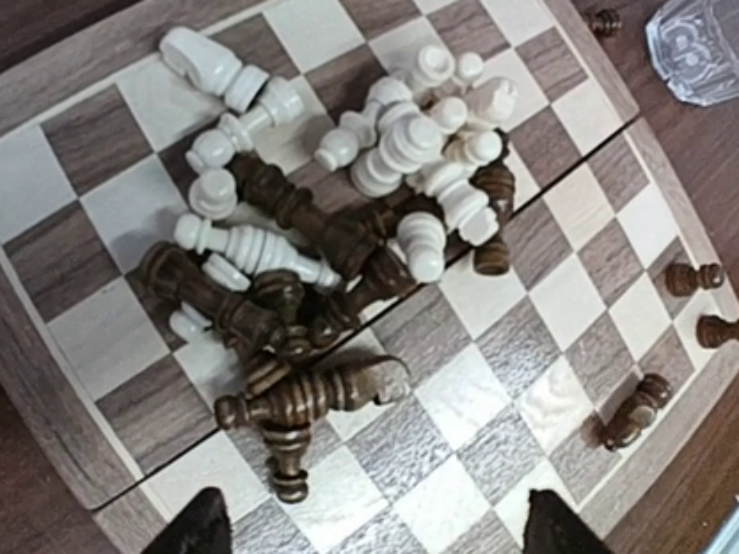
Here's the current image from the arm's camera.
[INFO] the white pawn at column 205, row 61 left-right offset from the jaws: 5.8 cm left
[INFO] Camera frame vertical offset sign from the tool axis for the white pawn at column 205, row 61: up
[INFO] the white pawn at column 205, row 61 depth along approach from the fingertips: 13.0 cm
